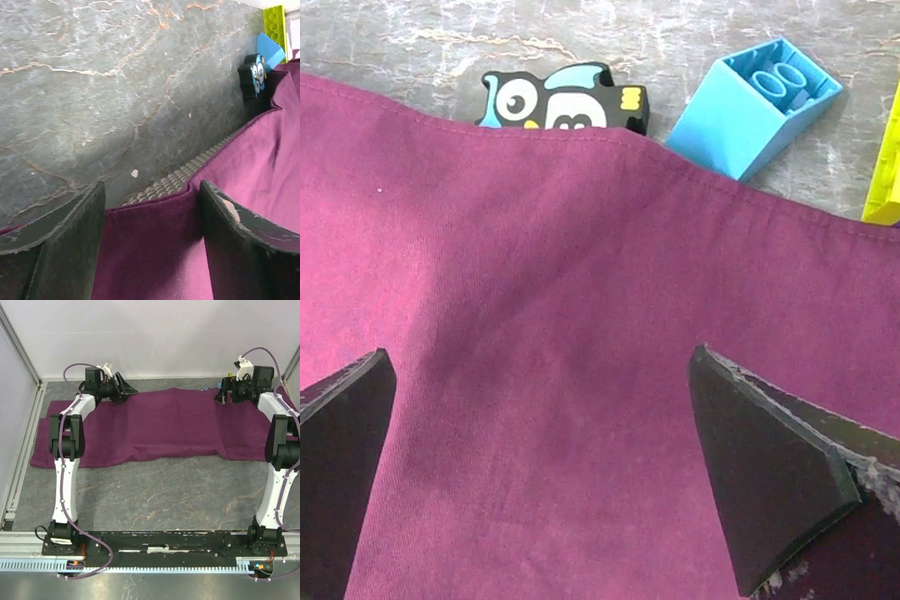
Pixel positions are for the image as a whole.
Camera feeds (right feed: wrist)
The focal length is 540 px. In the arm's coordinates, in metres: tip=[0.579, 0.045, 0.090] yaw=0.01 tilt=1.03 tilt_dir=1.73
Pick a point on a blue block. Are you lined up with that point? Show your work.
Blue block: at (755, 106)
Going straight down, the gripper lands at: (570, 363)
Error right in the picture: about 0.065 m
Error up in the picture: about 0.083 m
Picture right, in the arm's axes = (cos(yaw), sin(yaw)) = (cos(0.01), sin(0.01)) = (1.000, 0.010)
Picture up, in the arm's axes = (-sin(yaw), cos(yaw)) = (-0.010, 1.000)
Move = error right * picture right + error up * picture up = 0.065 * (1.000, 0.010) + 0.083 * (-0.010, 1.000) = (0.064, 0.084) m
Target = tip + move = (0.579, 0.045) + (0.064, 0.084) = (0.643, 0.129) m
Length of the move = sqrt(0.064^2 + 0.084^2) = 0.106 m
Lined up (within 0.02 m)? 0.106 >= 0.02, so no
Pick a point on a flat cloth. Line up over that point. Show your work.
Flat cloth: at (518, 287)
Going straight down, the gripper lands at: (570, 363)
Error right in the picture: about -0.016 m
Error up in the picture: about 0.026 m
Picture right, in the arm's axes = (cos(yaw), sin(yaw)) = (cos(0.01), sin(0.01)) = (1.000, 0.010)
Picture up, in the arm's axes = (-sin(yaw), cos(yaw)) = (-0.010, 1.000)
Move = error right * picture right + error up * picture up = -0.016 * (1.000, 0.010) + 0.026 * (-0.010, 1.000) = (-0.016, 0.026) m
Target = tip + move = (0.579, 0.045) + (-0.016, 0.026) = (0.563, 0.071) m
Length of the move = sqrt((-0.016)^2 + 0.026^2) = 0.031 m
Lined up to begin with (within 0.02 m)? 0.031 >= 0.02, so no
